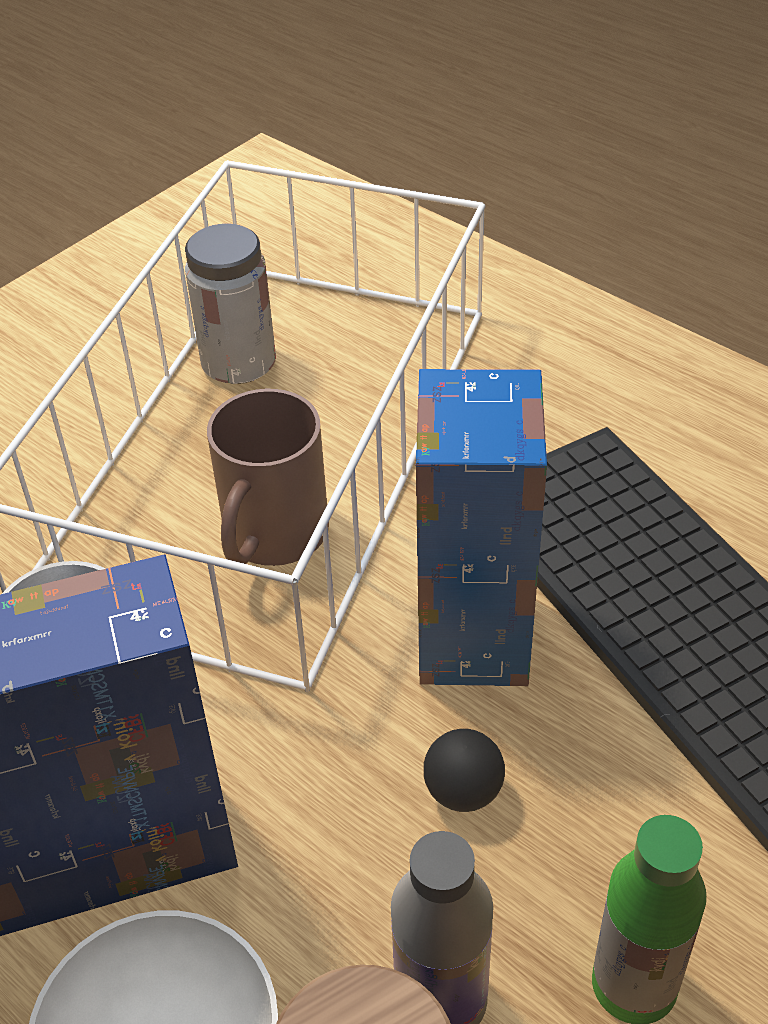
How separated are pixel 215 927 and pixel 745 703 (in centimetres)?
35.1

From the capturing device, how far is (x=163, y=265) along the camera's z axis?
118.8 cm

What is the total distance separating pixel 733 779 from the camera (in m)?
0.79

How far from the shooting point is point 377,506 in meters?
0.98

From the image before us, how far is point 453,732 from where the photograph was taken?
0.79m

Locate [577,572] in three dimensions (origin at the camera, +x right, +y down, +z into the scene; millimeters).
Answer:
(131, 41, 905)

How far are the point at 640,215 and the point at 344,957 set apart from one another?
85.44 inches

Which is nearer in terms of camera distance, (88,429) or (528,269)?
(88,429)

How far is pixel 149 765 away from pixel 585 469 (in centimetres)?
42.6

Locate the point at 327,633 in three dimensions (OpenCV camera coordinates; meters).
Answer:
(-0.038, 0.081, 0.891)

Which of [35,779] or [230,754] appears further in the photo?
[230,754]

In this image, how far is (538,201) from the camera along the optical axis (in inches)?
106.77

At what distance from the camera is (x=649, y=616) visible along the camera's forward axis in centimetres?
87.7

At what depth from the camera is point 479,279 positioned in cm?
109.5

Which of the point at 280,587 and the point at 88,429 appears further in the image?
the point at 88,429

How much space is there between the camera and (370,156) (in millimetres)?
2846
